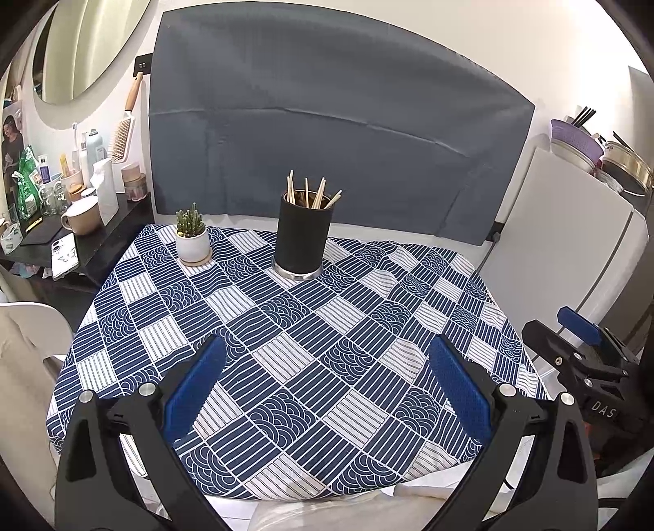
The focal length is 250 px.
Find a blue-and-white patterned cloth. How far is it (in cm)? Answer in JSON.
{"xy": [311, 327], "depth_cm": 43.9}
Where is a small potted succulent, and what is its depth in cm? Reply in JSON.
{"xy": [192, 235], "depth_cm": 47.3}
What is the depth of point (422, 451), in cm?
27.8
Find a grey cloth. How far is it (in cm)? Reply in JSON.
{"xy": [327, 123], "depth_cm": 55.6}
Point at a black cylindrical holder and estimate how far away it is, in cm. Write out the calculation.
Pixel: (301, 234)
Edge pixels: (277, 231), (326, 239)
Size in the image = √((326 − 277)² + (239 − 231)²) = 50 px
Actual size ≈ 10.0 cm
Depth = focal length × actual size / size in the image = 250 × 10.0 / 50 = 50.0 cm
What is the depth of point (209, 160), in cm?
57.4
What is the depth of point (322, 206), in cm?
51.8
